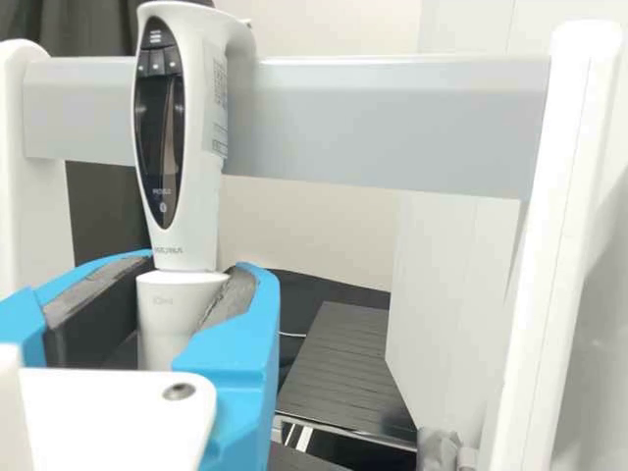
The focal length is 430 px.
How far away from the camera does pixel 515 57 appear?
6.02 inches

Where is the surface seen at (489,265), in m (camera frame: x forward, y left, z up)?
(0.276, -0.110, -0.019)

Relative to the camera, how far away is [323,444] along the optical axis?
472mm

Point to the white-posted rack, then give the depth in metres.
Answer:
(392,118), 0.167 metres

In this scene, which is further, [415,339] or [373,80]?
[415,339]

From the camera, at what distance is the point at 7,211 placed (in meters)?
0.235

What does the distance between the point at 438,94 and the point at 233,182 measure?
102.9 cm

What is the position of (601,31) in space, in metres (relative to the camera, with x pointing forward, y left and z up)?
(0.138, -0.091, 0.065)

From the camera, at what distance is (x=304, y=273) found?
1164mm

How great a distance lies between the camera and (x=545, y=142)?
0.149 meters

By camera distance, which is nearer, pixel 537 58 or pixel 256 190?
pixel 537 58

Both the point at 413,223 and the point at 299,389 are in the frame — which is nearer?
the point at 413,223

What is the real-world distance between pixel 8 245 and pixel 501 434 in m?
0.260

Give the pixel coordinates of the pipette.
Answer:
(201, 129)

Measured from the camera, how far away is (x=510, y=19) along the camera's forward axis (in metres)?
0.247

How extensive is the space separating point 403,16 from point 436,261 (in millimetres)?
703

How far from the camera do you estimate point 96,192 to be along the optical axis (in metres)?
1.024

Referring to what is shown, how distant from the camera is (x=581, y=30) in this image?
0.462ft
